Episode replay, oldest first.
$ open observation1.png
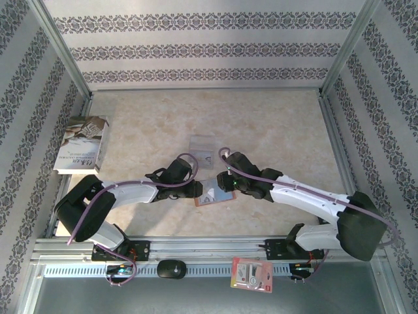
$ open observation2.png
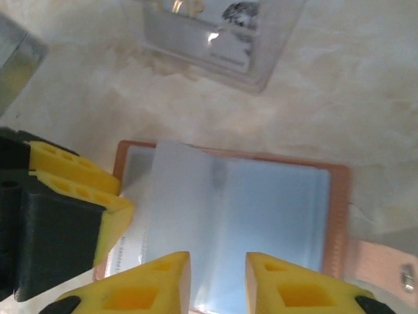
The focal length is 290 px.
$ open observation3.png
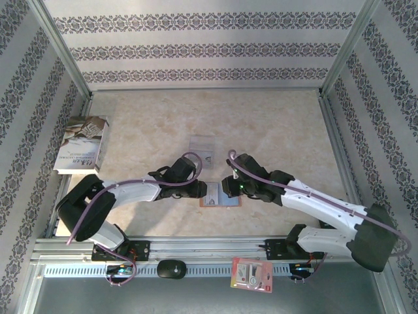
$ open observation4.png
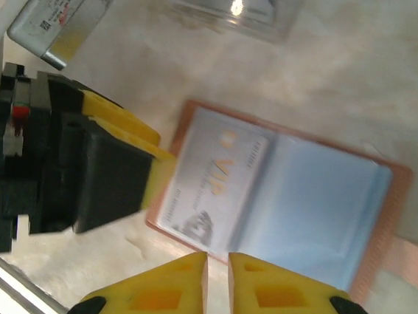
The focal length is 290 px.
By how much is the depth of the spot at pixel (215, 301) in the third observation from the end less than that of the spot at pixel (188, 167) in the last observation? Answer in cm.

4 cm

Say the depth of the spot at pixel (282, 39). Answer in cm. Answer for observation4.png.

20 cm

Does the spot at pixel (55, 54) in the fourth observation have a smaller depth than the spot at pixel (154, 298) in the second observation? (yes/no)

No

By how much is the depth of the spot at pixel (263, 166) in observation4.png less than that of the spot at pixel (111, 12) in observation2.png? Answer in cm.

5 cm

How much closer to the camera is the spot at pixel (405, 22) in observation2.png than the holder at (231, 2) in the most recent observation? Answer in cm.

4 cm

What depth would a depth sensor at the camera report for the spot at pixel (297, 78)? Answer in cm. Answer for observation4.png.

20 cm

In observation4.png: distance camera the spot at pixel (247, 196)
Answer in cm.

20 cm

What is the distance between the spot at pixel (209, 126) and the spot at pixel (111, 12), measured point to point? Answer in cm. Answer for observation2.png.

14 cm

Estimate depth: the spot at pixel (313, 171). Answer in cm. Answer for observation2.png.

17 cm

